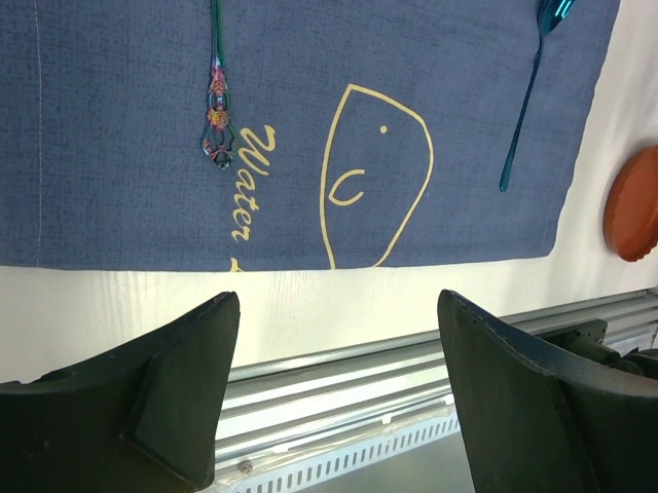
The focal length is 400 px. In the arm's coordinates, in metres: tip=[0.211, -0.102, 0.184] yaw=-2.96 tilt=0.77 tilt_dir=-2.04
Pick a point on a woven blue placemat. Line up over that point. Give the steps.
Woven blue placemat: pixel (375, 108)
Where the gripper would land: (222, 217)
Error right in the image ≈ 0.129 m
Error up in the image ≈ 0.076 m
Image right, in the arm's axes = (cos(yaw), sin(yaw)) = (cos(-2.96), sin(-2.96)) = (-0.984, -0.181)
Image up, in the arm's axes = (-sin(yaw), cos(yaw)) = (0.181, -0.984)
Move = error right * image right + error up * image up = 0.129 * (-0.984, -0.181) + 0.076 * (0.181, -0.984) = (-0.113, -0.098) m
Target = tip + move = (0.211, -0.102) + (-0.113, -0.098) = (0.098, -0.200) m
Distance to move = sqrt((-0.113)^2 + (-0.098)^2) = 0.150 m
Lined up before the move (within 0.02 m)? 0.150 >= 0.02, so no
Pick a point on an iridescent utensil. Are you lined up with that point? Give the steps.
Iridescent utensil: pixel (553, 15)
Where the gripper would land: (222, 217)
Error right in the image ≈ 0.325 m
Error up in the image ≈ 0.164 m
Image right, in the arm's axes = (cos(yaw), sin(yaw)) = (cos(-2.96), sin(-2.96)) = (-0.984, -0.181)
Image up, in the arm's axes = (-sin(yaw), cos(yaw)) = (0.181, -0.984)
Move = error right * image right + error up * image up = 0.325 * (-0.984, -0.181) + 0.164 * (0.181, -0.984) = (-0.290, -0.220) m
Target = tip + move = (0.211, -0.102) + (-0.290, -0.220) = (-0.079, -0.322) m
Distance to move = sqrt((-0.290)^2 + (-0.220)^2) = 0.364 m
Lined up (within 0.02 m)? 0.364 >= 0.02, so no
